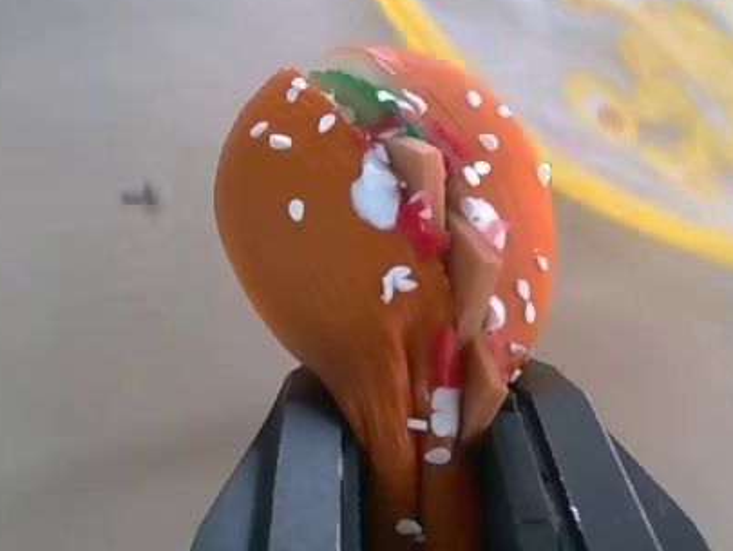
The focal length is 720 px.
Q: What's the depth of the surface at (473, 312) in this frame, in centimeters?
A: 7.0 cm
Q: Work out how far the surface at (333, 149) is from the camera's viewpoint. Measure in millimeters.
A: 75 mm
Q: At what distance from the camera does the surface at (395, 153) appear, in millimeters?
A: 74 mm
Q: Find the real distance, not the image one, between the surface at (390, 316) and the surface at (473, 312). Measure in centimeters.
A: 0.8 cm
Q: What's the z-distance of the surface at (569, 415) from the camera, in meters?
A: 0.071 m
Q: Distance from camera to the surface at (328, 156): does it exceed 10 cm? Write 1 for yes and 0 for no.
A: 0
